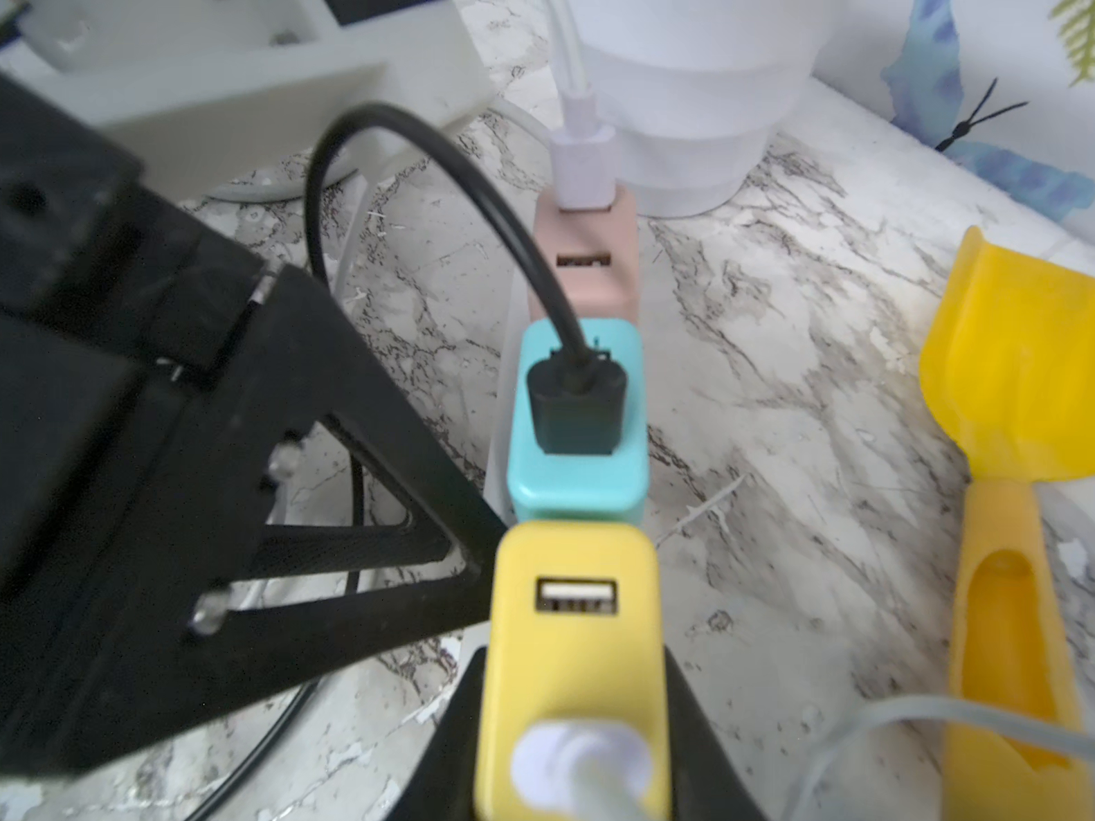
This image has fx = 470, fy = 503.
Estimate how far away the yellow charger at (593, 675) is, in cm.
6.6
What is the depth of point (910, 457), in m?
0.164
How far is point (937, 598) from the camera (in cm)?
14.1
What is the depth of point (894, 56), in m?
0.286
